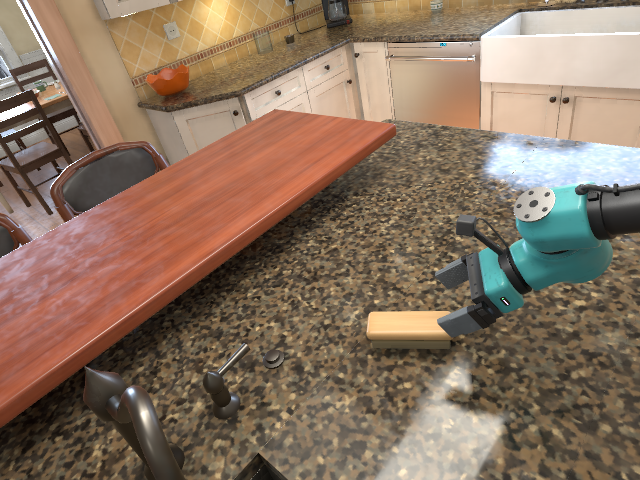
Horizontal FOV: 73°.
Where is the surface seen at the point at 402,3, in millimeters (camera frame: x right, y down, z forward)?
(589, -1687, 3078)

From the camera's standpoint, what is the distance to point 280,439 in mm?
648

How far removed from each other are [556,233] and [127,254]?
78.9 centimetres

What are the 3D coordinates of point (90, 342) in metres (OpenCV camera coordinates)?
(-0.377, 0.168, 0.708)

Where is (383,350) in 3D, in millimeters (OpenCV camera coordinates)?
(109, 190, 741)

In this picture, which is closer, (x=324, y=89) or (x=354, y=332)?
(x=354, y=332)

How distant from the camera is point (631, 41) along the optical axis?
181.4cm

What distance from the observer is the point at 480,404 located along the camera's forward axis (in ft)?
2.062

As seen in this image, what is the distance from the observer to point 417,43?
250.4cm

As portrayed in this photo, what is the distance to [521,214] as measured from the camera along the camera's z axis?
532 millimetres

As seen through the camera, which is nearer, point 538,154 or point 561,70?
point 538,154

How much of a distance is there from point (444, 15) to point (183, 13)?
5.271 feet

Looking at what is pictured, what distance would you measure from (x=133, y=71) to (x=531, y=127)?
87.91 inches

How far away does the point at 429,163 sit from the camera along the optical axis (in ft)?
4.048

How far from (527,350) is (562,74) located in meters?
1.869

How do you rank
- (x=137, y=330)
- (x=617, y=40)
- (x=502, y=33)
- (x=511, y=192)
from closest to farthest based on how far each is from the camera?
(x=137, y=330) → (x=511, y=192) → (x=617, y=40) → (x=502, y=33)

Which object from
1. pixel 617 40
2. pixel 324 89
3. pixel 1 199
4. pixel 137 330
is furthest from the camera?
pixel 1 199

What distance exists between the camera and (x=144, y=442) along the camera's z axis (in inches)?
15.08

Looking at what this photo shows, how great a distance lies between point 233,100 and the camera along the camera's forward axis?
2.324m

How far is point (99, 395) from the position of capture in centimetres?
52.0

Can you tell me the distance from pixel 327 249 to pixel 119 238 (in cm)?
46.9

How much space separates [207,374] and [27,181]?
3.720 meters

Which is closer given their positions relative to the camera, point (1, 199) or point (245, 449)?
point (245, 449)
